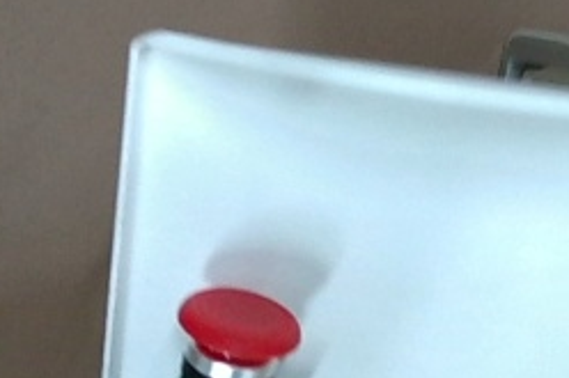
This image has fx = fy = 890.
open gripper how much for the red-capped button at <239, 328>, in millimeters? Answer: Around 35 millimeters
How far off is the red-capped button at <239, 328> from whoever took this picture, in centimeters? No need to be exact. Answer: Around 27 centimeters
